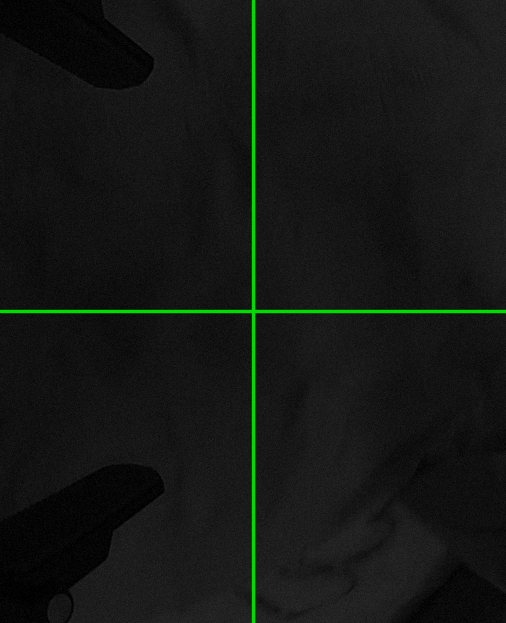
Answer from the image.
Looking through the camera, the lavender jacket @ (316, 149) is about 19.9 cm away.
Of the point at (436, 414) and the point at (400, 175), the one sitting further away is the point at (436, 414).
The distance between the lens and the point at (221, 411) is 20.0 cm.
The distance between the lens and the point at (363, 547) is 30.1 cm.
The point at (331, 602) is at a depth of 30.1 cm.
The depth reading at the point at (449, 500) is 25.0 cm.
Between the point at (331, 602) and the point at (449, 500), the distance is 13.2 cm.
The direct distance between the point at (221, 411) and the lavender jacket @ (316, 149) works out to 12.3 cm.
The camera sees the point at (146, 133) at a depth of 17.4 cm.
